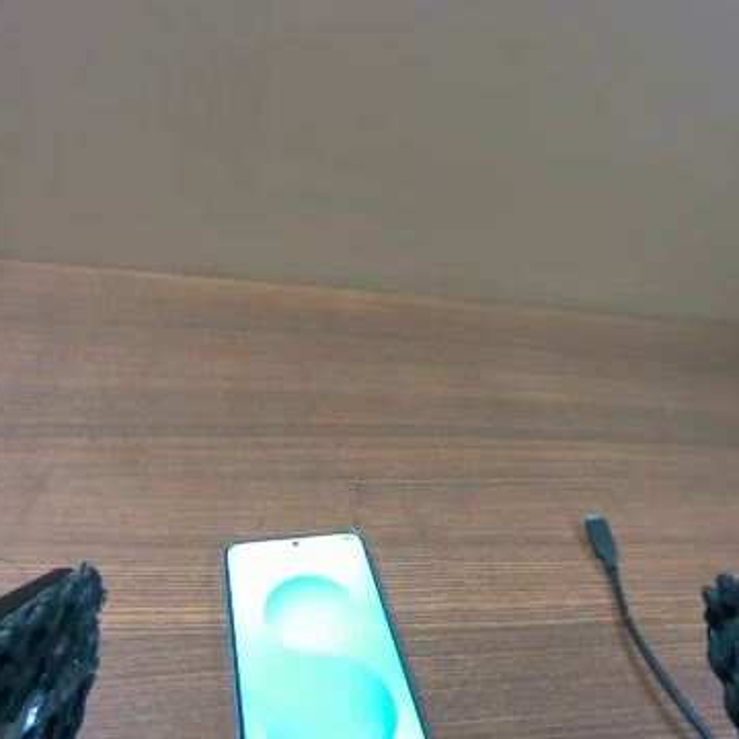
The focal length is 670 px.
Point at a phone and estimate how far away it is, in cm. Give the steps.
Location: (321, 680)
Opposite edges: (233, 650), (392, 634)
Size in pixels = sqrt((392 - 233)^2 + (650 - 634)^2) = 160 px
Real size ≈ 6.7 cm
Depth = focal length * real size / size in pixels = 670 * 6.7 / 160 = 28.1 cm
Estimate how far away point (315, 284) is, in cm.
62.1
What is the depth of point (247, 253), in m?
0.596
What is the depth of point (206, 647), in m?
0.278
